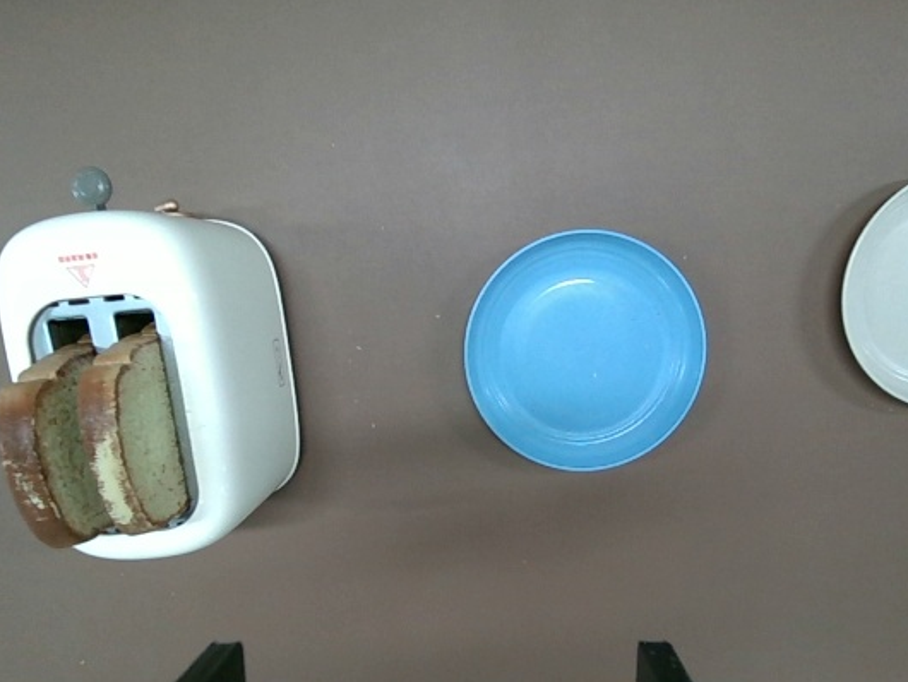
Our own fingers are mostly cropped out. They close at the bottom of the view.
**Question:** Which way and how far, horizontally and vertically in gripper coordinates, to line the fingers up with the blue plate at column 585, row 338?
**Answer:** right by 3.7 in and up by 3.3 in

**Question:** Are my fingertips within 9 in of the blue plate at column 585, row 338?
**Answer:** no

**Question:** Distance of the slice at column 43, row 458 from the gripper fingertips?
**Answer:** about 11.6 in

